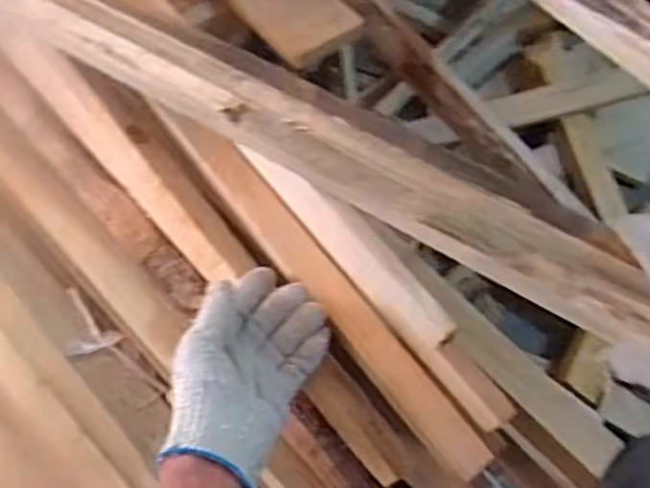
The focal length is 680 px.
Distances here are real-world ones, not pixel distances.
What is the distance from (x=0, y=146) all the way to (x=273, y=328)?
34.1cm

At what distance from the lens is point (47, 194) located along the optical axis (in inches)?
24.98

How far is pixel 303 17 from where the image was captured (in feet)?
2.04

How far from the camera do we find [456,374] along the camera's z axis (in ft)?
1.70

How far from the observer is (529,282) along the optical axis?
0.45m

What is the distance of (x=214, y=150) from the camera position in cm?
59.7

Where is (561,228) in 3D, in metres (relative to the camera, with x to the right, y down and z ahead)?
(0.146, -0.010, 0.470)

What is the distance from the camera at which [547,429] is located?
1.897 ft

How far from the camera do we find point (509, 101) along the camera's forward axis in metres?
0.82

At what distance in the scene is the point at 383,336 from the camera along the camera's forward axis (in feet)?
1.80

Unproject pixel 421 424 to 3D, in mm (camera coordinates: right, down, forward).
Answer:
(69, 139, 543)

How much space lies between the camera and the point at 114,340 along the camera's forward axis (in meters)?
0.63

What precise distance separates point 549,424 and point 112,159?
43.6cm

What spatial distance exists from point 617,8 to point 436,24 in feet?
1.16

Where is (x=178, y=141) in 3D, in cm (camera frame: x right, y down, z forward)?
(-13.5, -9.2, 59.7)
